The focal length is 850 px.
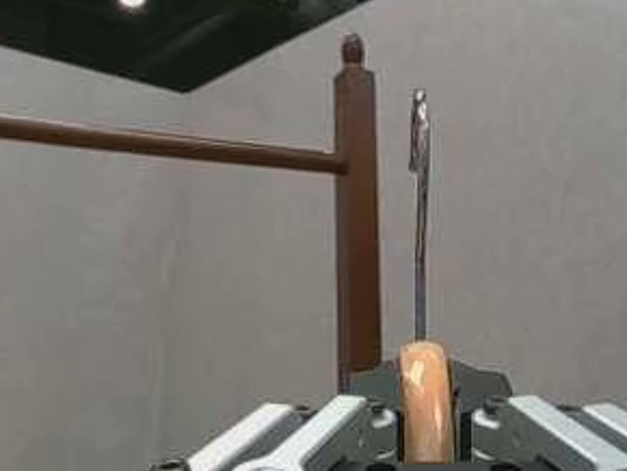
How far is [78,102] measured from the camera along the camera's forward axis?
2.750 meters

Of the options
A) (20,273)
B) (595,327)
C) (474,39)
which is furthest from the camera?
(20,273)

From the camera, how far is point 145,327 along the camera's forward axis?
9.131 ft

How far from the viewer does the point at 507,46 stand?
6.030 feet

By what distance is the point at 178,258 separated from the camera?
2.891 meters

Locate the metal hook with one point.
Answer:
[418, 212]

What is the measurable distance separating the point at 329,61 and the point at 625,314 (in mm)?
1121

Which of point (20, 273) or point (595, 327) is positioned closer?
point (595, 327)

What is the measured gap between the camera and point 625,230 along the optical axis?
1549mm

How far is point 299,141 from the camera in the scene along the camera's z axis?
2.385m

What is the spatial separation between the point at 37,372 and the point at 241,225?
726 mm

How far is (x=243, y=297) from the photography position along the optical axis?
100.50 inches

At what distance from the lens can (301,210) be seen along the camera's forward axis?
237.6cm

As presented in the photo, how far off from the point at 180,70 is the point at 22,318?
4.145 m

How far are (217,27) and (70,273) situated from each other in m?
3.422

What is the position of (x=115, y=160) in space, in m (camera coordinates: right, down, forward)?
(-0.615, -0.238, 2.712)

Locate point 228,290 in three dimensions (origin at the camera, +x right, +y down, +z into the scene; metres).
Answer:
(-0.253, 0.164, 2.622)
